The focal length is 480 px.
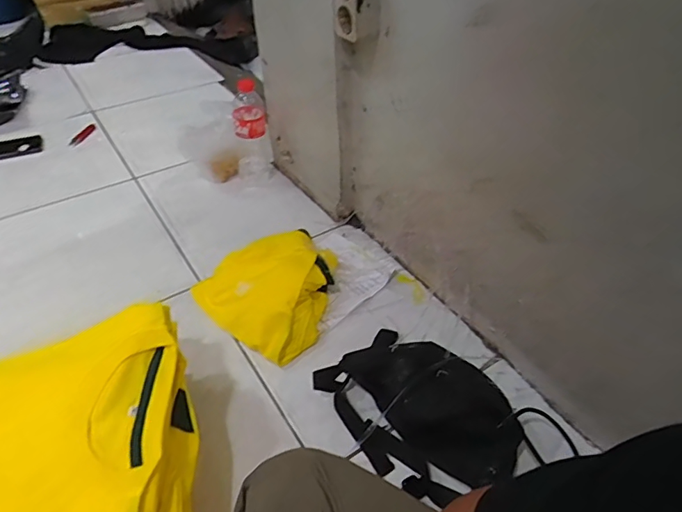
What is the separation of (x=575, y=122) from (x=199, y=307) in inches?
24.51

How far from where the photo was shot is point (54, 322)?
2.661ft

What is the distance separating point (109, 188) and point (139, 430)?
77.3 cm

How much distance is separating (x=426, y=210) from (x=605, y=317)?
30.7 centimetres

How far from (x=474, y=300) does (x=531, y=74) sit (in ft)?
1.377

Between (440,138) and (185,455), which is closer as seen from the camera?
(185,455)

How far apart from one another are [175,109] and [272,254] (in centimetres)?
79.1

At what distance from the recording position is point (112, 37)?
1.929 metres

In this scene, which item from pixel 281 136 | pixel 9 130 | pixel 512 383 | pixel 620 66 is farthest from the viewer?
pixel 9 130

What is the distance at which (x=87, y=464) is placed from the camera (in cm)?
46.2

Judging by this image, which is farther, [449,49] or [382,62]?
[382,62]

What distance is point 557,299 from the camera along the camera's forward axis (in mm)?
635

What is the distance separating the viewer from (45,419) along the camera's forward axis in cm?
50.0

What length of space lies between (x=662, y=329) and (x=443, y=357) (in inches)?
9.99

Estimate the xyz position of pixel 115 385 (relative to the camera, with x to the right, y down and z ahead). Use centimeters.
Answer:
(-24.7, 14.2, 53.0)

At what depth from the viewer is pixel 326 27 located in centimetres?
74.7

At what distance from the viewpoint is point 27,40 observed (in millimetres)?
1778

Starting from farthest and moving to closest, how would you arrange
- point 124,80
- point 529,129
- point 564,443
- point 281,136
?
point 124,80
point 281,136
point 564,443
point 529,129

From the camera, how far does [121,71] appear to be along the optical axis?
1.702 meters

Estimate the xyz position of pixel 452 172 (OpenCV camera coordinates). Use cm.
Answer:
(15.6, -11.8, 67.9)

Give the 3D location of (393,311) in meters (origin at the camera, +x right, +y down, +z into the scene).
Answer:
(0.086, 0.091, 0.796)

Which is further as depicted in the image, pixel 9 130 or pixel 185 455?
pixel 9 130

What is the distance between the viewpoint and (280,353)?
731 millimetres
